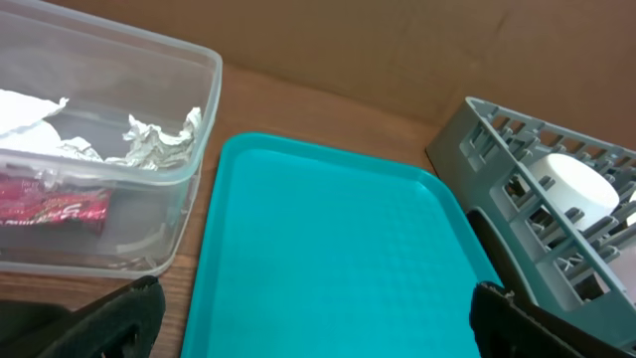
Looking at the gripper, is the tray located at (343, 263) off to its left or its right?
That's right.
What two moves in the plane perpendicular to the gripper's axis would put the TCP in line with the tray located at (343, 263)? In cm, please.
Go 2 cm right and 13 cm down.
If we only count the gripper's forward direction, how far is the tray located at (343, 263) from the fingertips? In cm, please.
About 17 cm along the axis.
